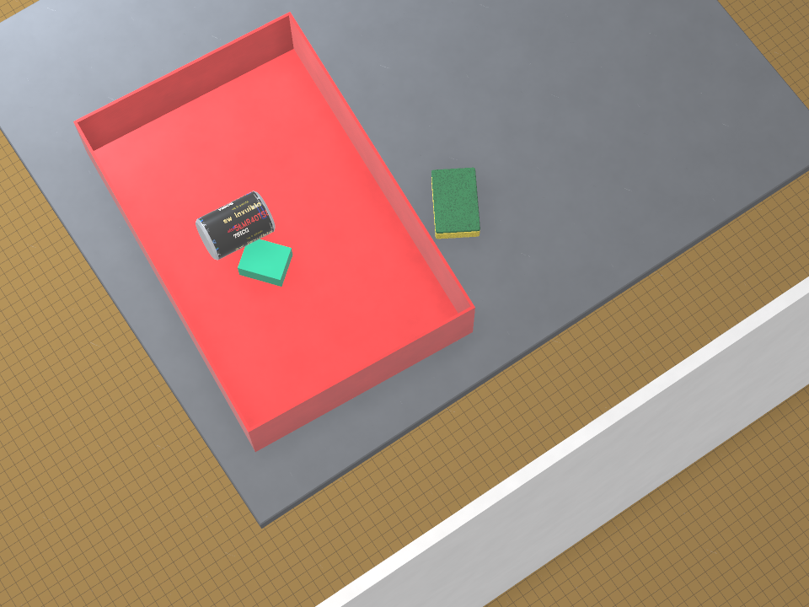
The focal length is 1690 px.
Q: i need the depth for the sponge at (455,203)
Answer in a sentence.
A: The sponge at (455,203) is at a depth of 2.79 m.
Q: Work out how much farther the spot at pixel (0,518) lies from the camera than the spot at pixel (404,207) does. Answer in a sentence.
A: The distance from the camera to the spot at pixel (0,518) minus the distance to the spot at pixel (404,207) comes out to 0.65 m.
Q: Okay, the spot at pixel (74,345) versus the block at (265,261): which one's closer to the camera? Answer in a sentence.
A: Comparing the spot at pixel (74,345) and the block at (265,261), the smaller distance from the camera belongs to the block at (265,261).
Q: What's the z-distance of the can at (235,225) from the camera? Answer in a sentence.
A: From the viewpoint of this photo, the can at (235,225) is 2.70 m away.
